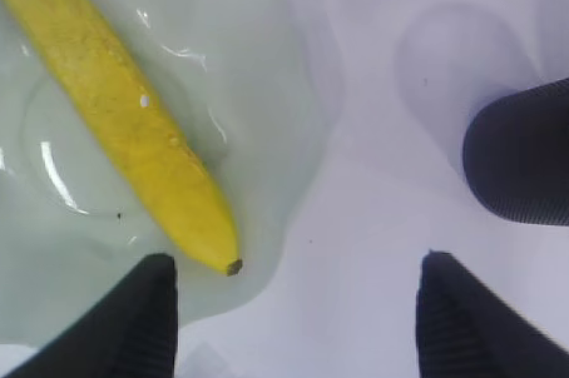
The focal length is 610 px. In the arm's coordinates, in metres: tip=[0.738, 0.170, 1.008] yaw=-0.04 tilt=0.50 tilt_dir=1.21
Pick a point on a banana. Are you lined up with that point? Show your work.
Banana: pixel (115, 100)
Where the gripper would land: (230, 238)
Offset right in the picture ≈ -0.058 m
Offset up in the picture ≈ 0.068 m
Picture right, in the arm's axes = (cos(yaw), sin(yaw)) = (cos(-0.04), sin(-0.04)) = (0.999, -0.040)
Picture up, in the arm's axes = (-sin(yaw), cos(yaw)) = (0.040, 0.999)
Move = offset right × picture right + offset up × picture up = -0.058 × (0.999, -0.040) + 0.068 × (0.040, 0.999) = (-0.055, 0.070) m
Goal = tip + move = (0.738, 0.170) + (-0.055, 0.070) = (0.683, 0.240) m
Distance to move = √((-0.055)² + 0.070²) = 0.089 m
Lined up (within 0.02 m)? 0.089 ≥ 0.02, so no
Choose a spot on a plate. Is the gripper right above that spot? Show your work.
Plate: pixel (15, 224)
Where the gripper would land: (230, 238)
Offset right in the picture ≈ -0.110 m
Offset up in the picture ≈ 0.006 m
Picture right, in the arm's axes = (cos(yaw), sin(yaw)) = (cos(-0.04), sin(-0.04)) = (0.999, -0.040)
Picture up, in the arm's axes = (-sin(yaw), cos(yaw)) = (0.040, 0.999)
Move = offset right × picture right + offset up × picture up = -0.110 × (0.999, -0.040) + 0.006 × (0.040, 0.999) = (-0.110, 0.010) m
Goal = tip + move = (0.738, 0.170) + (-0.110, 0.010) = (0.628, 0.180) m
Distance to move = √((-0.110)² + 0.010²) = 0.110 m
Lined up (within 0.02 m)? 0.110 ≥ 0.02, so no
